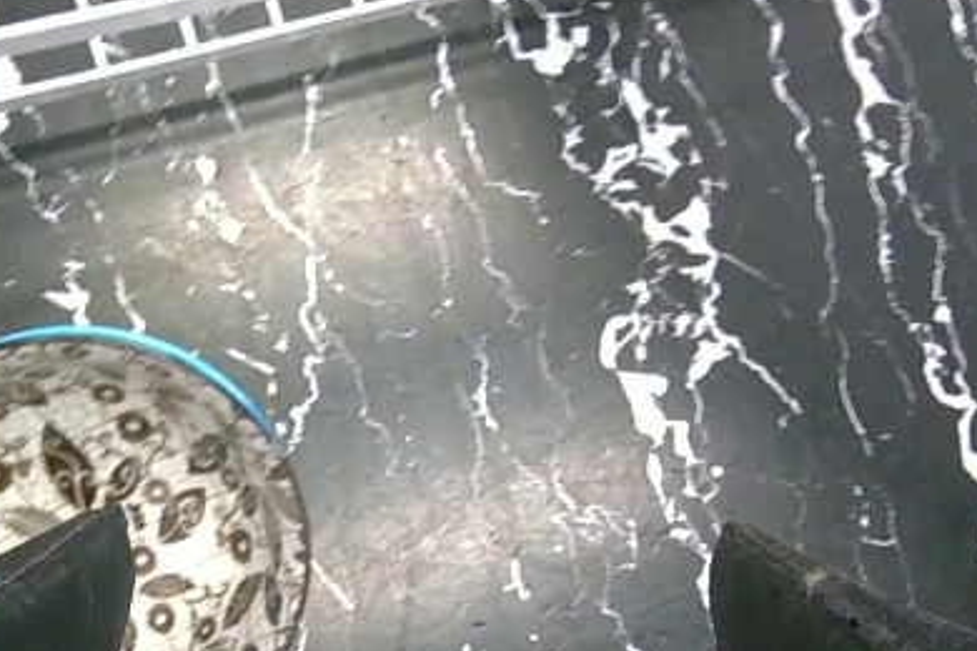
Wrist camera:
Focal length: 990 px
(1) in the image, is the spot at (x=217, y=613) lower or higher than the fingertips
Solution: Lower.
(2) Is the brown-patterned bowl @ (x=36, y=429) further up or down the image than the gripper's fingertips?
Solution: Up.
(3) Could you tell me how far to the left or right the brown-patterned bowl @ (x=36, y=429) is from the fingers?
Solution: Left by 0.108 m.
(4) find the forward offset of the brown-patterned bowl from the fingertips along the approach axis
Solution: Approx. 0.089 m.
